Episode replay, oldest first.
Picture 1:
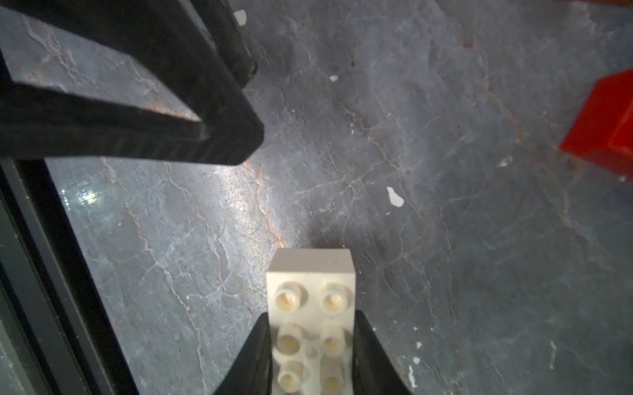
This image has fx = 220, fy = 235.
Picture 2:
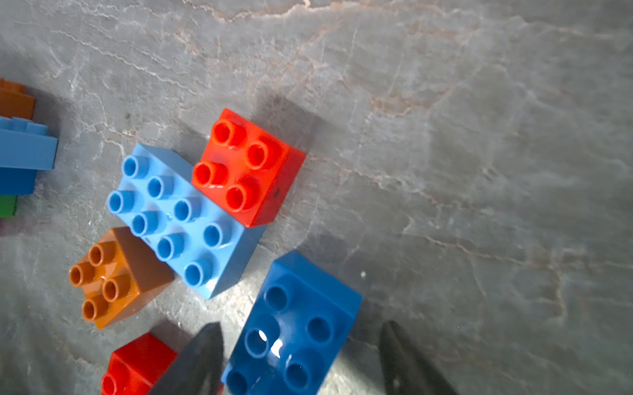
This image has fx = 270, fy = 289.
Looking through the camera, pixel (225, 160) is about 10 cm away.
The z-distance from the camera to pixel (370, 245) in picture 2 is 10 cm.
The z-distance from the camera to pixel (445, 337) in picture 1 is 12 cm.
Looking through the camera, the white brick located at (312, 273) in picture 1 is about 8 cm away.
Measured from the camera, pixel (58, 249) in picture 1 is 14 cm away.
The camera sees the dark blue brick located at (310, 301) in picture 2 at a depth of 9 cm.
